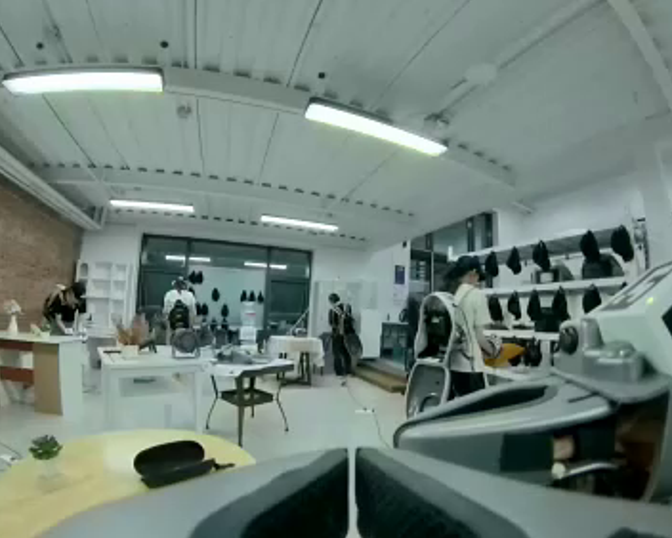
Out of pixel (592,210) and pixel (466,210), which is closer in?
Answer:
Pixel (466,210).
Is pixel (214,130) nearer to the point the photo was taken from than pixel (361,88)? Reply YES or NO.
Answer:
NO.
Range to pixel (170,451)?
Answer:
0.54 m.
